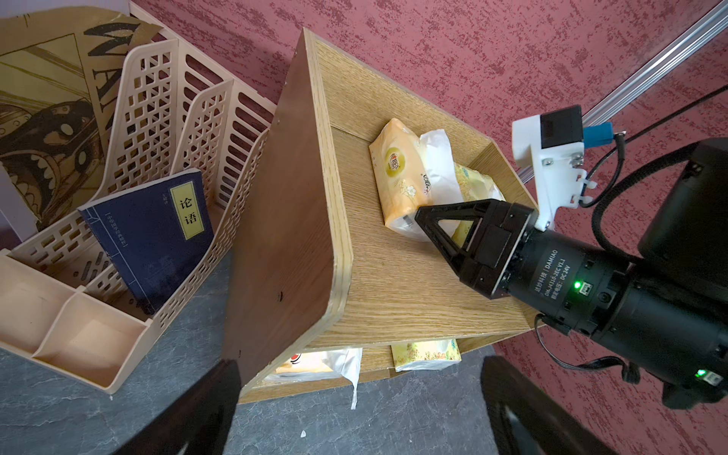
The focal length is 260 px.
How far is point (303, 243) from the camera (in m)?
0.159
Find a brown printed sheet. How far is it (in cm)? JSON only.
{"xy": [106, 39], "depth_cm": 30.2}
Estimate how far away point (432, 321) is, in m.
0.241
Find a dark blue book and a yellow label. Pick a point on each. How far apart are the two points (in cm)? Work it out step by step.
Dark blue book: at (150, 244), depth ≈ 35.4 cm
Yellow label: at (190, 210), depth ≈ 38.6 cm
Offset across the image ≈ 5.8 cm
Depth offset = 38.6 - 35.4 = 3.2 cm
Total distance = √(offset across the image² + depth offset²) = √(5.8² + 3.2²) = 6.6 cm
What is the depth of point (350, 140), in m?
0.336
